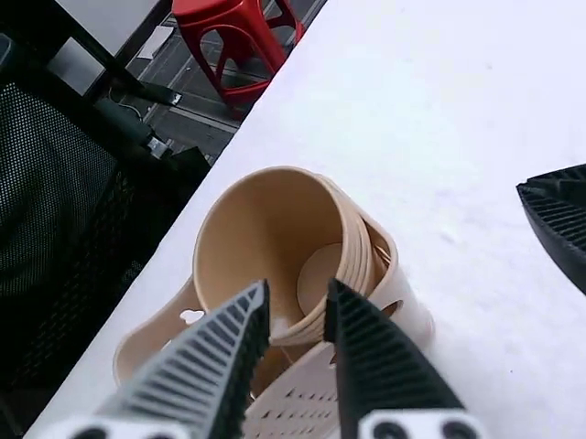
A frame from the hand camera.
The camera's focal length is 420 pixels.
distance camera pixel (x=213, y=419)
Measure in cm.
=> About 7.9 cm
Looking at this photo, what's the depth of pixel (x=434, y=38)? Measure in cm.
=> About 37.7 cm
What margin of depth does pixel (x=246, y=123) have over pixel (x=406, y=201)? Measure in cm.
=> About 9.3 cm
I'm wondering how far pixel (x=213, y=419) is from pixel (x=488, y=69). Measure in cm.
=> About 36.2 cm
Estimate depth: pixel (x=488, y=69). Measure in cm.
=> About 34.7 cm
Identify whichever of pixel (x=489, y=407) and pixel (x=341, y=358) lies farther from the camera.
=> Pixel (x=489, y=407)
